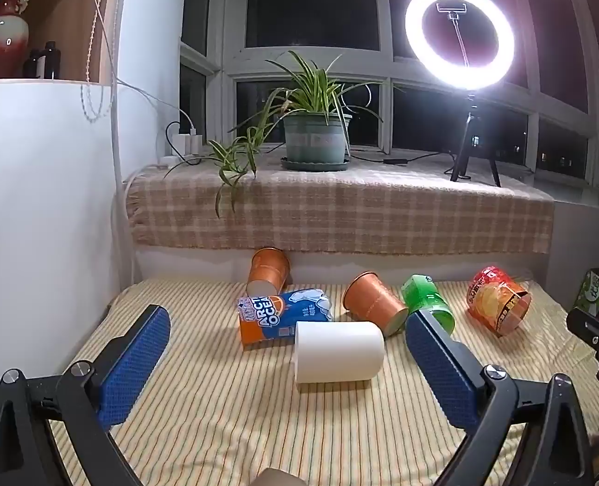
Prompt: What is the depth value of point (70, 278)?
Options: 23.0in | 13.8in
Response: 13.8in

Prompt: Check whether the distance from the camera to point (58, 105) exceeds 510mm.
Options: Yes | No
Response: No

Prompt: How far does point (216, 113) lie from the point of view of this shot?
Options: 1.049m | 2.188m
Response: 1.049m

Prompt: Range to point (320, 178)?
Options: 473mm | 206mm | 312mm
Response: 473mm

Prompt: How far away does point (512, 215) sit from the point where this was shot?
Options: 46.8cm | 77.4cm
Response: 46.8cm

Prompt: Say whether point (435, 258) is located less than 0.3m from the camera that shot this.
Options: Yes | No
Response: No

